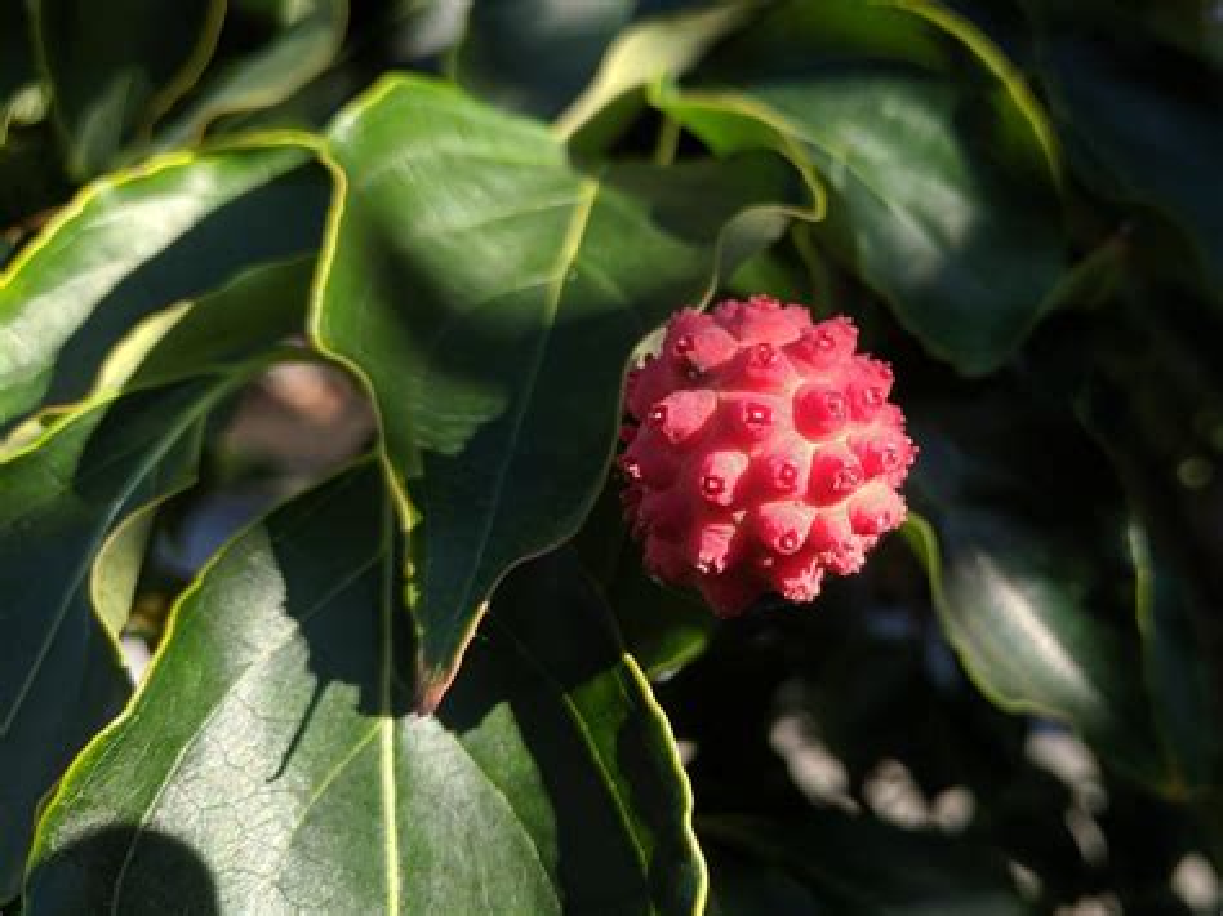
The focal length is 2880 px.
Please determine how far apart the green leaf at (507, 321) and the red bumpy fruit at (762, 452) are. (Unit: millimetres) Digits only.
24
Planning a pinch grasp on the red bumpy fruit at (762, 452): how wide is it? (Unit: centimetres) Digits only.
2
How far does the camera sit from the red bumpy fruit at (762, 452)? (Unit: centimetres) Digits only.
20
